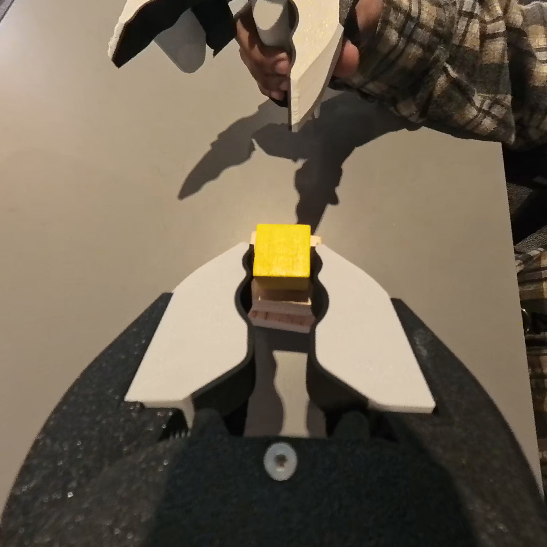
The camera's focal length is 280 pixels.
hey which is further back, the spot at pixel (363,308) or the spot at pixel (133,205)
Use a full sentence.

Of the spot at pixel (363,308) and the spot at pixel (133,205), the more distant from the viewpoint is the spot at pixel (133,205).

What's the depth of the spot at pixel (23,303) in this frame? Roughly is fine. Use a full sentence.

The spot at pixel (23,303) is at a depth of 24 cm.

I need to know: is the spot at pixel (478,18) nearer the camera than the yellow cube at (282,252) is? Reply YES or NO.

NO.

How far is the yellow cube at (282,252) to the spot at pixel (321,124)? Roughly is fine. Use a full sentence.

The real-world distance between the yellow cube at (282,252) and the spot at pixel (321,124) is approximately 22 cm.

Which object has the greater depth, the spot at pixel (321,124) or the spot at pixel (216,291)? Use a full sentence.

Out of the spot at pixel (321,124) and the spot at pixel (216,291), the one further from the camera is the spot at pixel (321,124).

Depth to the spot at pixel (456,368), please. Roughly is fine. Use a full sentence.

In this image, the depth of the spot at pixel (456,368) is roughly 7 cm.

